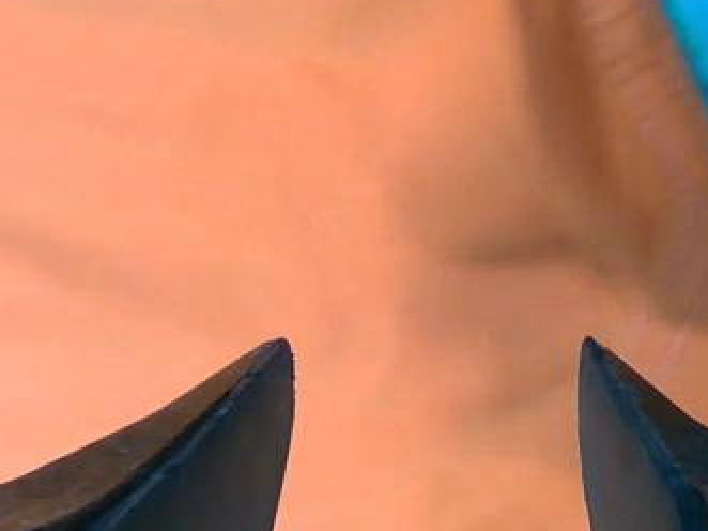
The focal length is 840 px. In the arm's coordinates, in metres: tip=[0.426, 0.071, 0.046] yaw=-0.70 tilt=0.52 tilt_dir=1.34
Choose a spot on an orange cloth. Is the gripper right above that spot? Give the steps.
Orange cloth: pixel (176, 56)
Going straight down, the gripper lands at: (475, 286)
Offset right in the picture ≈ -0.063 m
Offset up in the picture ≈ 0.045 m
Picture right, in the arm's axes = (cos(yaw), sin(yaw)) = (cos(-0.70), sin(-0.70)) = (0.765, -0.644)
Picture up, in the arm's axes = (-sin(yaw), cos(yaw)) = (0.644, 0.765)
Move = offset right · picture right + offset up · picture up = -0.063 · (0.765, -0.644) + 0.045 · (0.644, 0.765) = (-0.019, 0.075) m
New position = tip + move = (0.426, 0.071) + (-0.019, 0.075) = (0.407, 0.146) m
Length of the move = √((-0.019)² + 0.075²) = 0.077 m
Lined up (within 0.02 m)? 0.077 ≥ 0.02, so no
